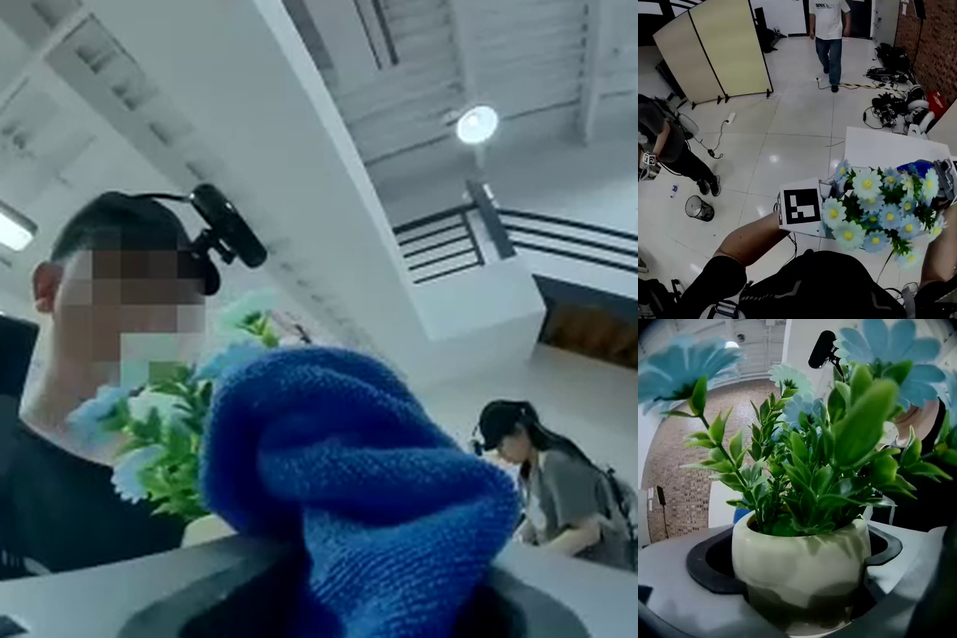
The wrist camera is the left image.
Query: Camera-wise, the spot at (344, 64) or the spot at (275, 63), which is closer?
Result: the spot at (275, 63)
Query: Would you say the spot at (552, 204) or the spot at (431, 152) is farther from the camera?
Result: the spot at (431, 152)
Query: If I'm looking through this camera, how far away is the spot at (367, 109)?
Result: 15.1 feet
